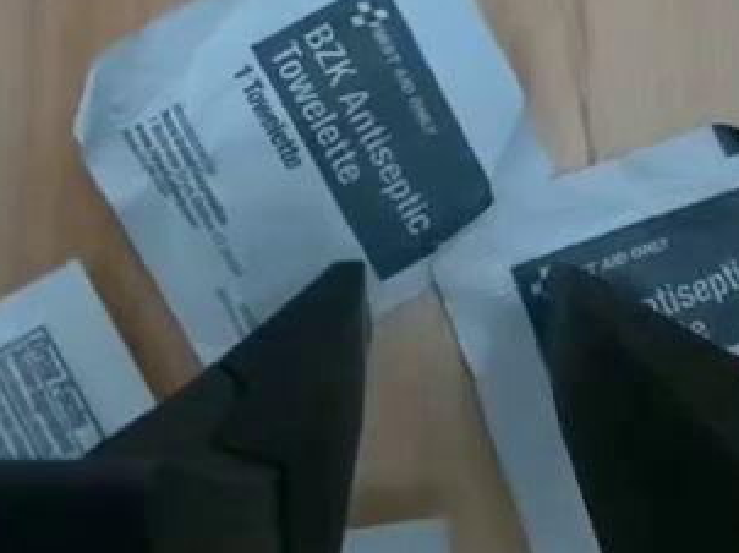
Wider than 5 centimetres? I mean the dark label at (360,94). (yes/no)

no

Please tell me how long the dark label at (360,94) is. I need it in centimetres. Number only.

3.5

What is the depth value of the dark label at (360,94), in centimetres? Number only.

10.6

